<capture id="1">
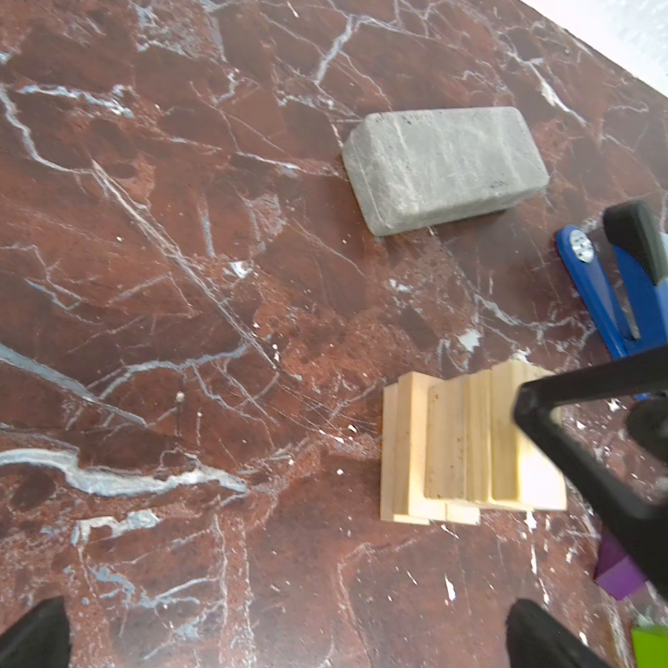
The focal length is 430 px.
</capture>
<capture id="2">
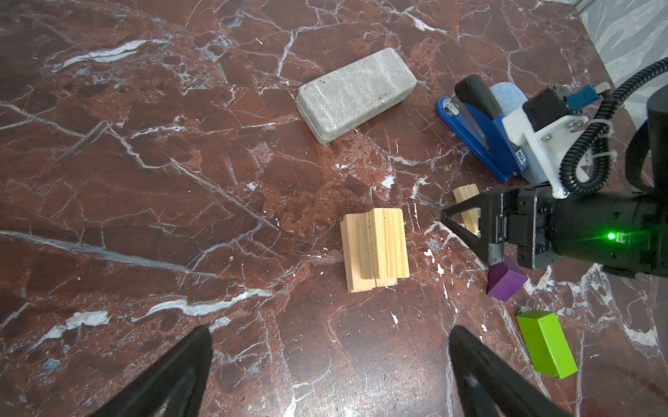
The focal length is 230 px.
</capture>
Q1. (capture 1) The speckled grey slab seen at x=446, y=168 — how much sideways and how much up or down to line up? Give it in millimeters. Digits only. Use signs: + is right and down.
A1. (108, -77)

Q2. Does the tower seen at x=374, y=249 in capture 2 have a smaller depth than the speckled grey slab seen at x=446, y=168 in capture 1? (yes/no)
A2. yes

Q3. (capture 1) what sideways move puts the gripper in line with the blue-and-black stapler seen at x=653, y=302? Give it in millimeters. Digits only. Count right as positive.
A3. 291

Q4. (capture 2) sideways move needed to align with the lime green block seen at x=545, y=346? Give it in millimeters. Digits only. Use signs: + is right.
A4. 249

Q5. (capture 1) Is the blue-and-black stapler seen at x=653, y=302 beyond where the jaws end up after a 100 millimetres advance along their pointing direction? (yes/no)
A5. yes

